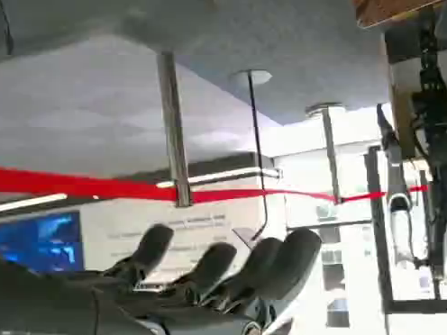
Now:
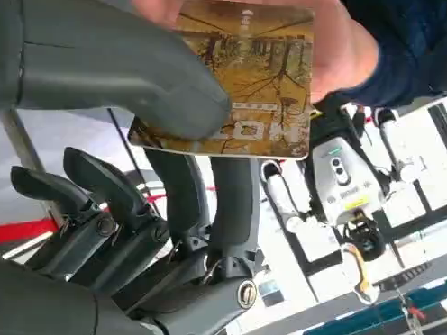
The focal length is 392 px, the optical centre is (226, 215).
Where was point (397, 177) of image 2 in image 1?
out of view
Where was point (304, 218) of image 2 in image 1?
[417, 265]
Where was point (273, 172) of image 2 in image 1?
[400, 207]
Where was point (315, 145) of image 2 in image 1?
out of view
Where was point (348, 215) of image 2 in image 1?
out of view
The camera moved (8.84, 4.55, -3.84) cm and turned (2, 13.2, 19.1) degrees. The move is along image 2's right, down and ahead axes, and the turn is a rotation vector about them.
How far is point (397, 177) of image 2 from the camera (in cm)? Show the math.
Match in image 1: out of view, so can't triangulate
Depth by eye ≈ 173.6 cm
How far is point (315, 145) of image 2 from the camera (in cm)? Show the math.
Match in image 1: out of view, so can't triangulate
Depth by eye ≈ 173.4 cm
